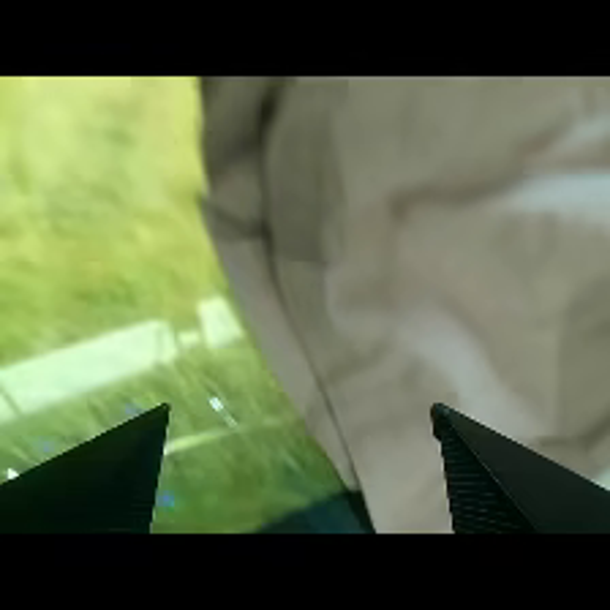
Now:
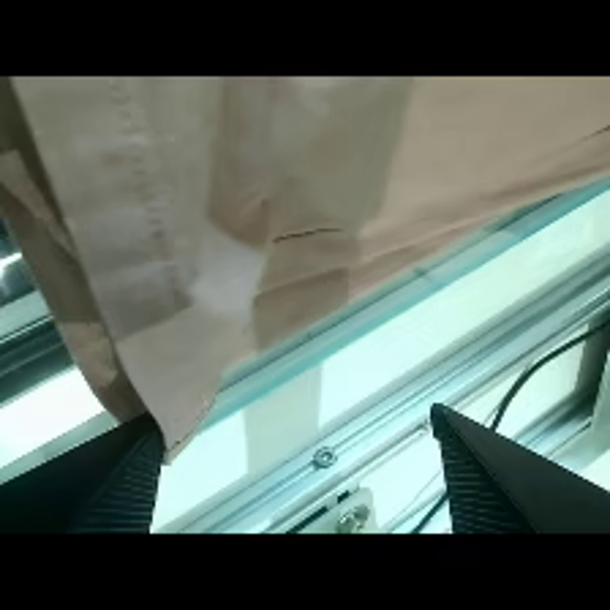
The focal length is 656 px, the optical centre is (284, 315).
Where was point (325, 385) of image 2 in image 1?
out of view
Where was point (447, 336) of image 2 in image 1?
out of view
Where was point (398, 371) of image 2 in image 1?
out of view
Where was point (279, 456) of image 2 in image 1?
out of view
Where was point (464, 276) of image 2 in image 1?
out of view
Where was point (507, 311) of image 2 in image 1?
out of view
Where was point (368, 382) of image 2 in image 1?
out of view
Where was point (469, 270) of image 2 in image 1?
out of view
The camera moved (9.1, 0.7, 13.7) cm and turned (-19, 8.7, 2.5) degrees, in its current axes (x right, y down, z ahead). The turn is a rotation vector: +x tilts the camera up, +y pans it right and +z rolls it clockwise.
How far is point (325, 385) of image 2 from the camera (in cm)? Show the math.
Match in image 1: out of view, so can't triangulate
Estimated depth: about 28.5 cm
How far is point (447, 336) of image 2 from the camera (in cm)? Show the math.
Match in image 1: out of view, so can't triangulate
Estimated depth: about 31.2 cm
